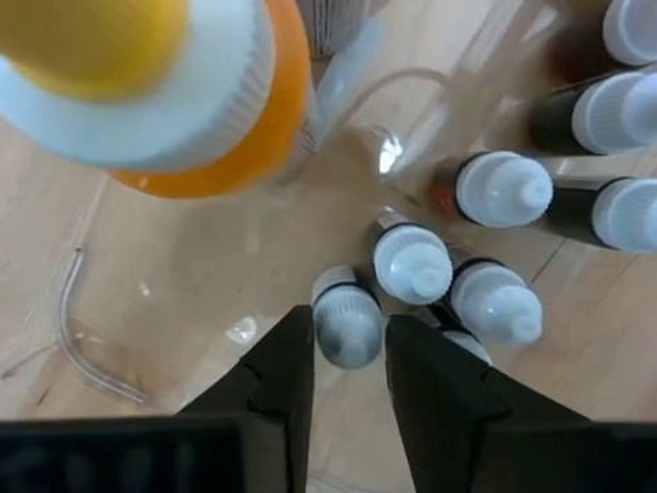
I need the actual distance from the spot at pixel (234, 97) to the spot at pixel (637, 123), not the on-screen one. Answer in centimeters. 8.8
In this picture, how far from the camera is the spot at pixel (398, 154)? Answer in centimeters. 13.5
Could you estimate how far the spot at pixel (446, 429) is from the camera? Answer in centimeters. 7.2
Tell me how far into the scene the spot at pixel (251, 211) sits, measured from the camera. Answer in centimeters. 13.7
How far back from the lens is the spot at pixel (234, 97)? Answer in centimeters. 4.0
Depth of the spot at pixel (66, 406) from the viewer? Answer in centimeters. 14.9
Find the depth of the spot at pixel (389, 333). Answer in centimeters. 10.1
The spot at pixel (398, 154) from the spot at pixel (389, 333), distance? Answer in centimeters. 5.9
